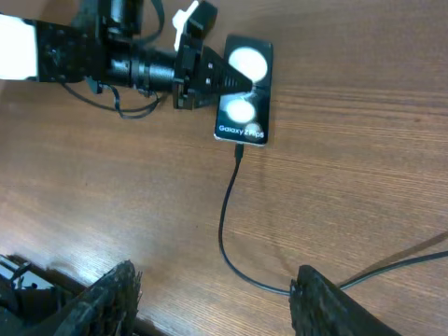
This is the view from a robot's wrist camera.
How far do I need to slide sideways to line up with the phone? right: 3.4cm
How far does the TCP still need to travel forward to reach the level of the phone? 33.9cm
